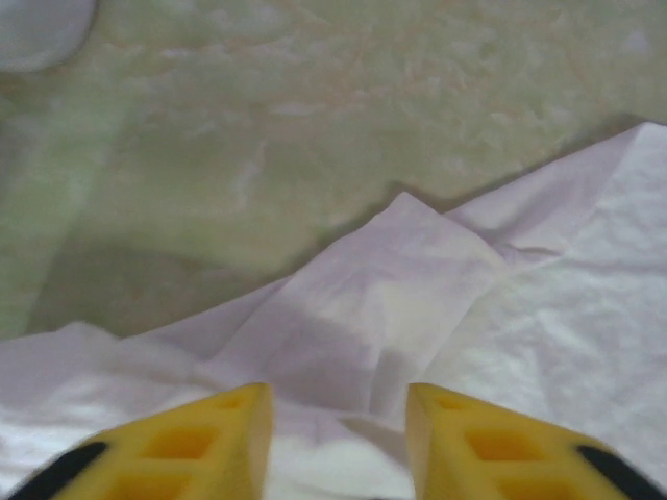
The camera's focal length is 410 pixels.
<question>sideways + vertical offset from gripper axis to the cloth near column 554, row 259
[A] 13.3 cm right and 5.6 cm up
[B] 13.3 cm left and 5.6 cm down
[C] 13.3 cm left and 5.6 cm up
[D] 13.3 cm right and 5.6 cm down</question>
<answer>[D]</answer>
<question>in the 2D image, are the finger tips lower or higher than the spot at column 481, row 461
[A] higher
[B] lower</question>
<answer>[A]</answer>
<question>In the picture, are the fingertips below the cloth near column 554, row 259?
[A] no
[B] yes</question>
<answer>[B]</answer>
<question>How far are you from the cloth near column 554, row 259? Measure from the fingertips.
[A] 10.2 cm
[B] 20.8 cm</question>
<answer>[B]</answer>
